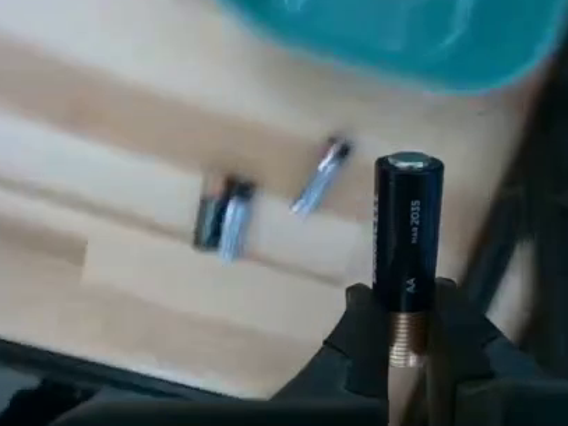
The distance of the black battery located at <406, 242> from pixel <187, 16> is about 21.5 cm.
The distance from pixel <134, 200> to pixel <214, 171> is 5.1 cm.
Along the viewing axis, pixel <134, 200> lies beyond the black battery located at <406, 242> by 19.2 cm.
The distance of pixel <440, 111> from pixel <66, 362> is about 28.6 cm.
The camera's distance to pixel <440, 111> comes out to 25.9 cm.
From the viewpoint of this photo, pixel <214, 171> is 27.5 cm away.
